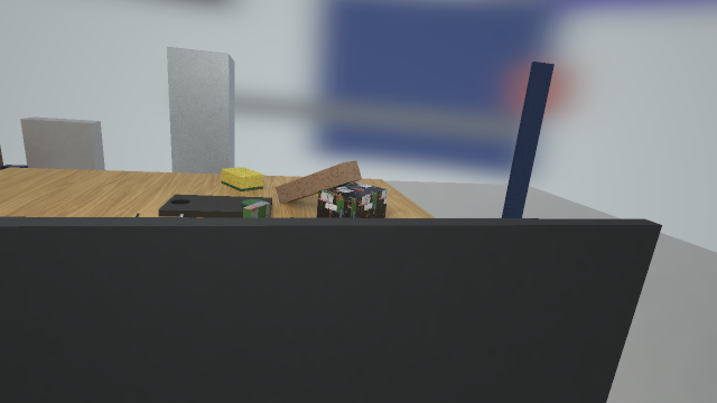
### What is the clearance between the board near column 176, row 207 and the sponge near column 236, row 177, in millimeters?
98

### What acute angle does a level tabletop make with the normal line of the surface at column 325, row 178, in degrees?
0

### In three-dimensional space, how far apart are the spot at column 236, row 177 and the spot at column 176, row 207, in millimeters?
230

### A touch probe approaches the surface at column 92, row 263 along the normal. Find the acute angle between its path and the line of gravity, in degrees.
90

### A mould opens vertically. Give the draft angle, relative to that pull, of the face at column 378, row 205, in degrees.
0

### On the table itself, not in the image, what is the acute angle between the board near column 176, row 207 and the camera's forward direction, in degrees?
78

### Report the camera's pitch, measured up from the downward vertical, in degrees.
75

